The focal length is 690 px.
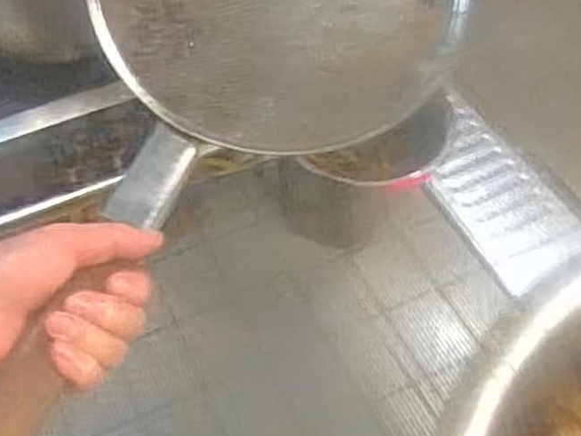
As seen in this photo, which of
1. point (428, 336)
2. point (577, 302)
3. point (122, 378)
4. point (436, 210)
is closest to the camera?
point (577, 302)

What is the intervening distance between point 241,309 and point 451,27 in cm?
107.6

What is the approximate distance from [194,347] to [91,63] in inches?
24.85

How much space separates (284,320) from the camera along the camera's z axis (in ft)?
5.05

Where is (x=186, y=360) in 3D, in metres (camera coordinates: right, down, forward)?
(-0.222, 0.292, 1.455)

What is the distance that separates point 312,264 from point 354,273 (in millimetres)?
92

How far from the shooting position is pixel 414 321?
1.54 meters

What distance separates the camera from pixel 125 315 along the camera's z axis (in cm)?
38.9

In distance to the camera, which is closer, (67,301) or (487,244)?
(67,301)

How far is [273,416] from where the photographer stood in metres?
1.42

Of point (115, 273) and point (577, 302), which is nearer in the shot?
point (115, 273)

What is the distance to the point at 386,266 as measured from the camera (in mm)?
1587

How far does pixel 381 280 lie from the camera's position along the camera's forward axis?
157.3 cm

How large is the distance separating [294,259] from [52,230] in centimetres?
122.0

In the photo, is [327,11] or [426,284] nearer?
[327,11]

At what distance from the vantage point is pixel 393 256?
159.8 centimetres

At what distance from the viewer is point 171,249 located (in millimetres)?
1559

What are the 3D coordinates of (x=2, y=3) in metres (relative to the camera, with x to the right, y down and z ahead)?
(-0.563, -0.419, 1.261)

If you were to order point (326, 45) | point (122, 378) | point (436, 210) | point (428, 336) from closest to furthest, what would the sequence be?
point (326, 45)
point (122, 378)
point (428, 336)
point (436, 210)

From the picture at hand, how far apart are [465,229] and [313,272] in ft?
1.28

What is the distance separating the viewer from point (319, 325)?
1536 mm

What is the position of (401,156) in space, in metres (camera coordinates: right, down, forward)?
(0.233, -0.139, 1.565)

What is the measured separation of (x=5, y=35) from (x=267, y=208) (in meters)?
0.69
